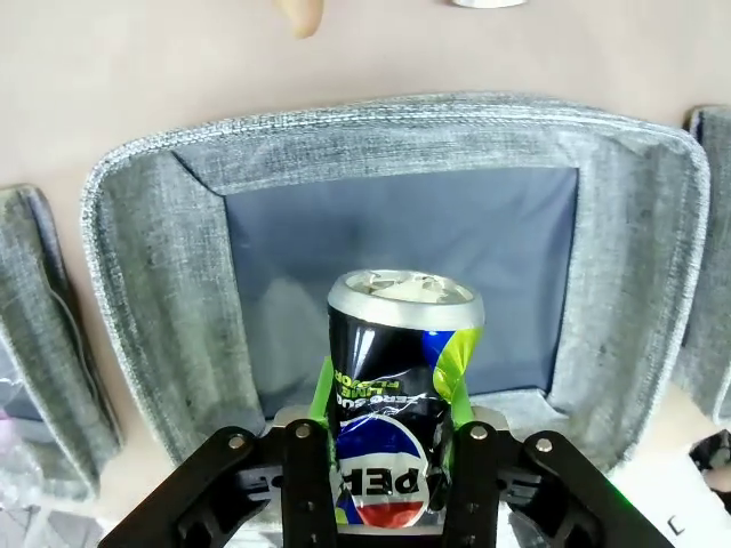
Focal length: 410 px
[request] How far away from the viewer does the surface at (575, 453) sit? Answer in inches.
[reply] The surface at (575, 453) sits about 3.7 in away.
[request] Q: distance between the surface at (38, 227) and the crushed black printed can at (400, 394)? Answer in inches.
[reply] It comes to 9.8 in.
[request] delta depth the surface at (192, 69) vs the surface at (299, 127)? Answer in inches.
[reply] Looks like 2.2 in.
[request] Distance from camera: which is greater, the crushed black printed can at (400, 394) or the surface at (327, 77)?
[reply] The surface at (327, 77) is further away.
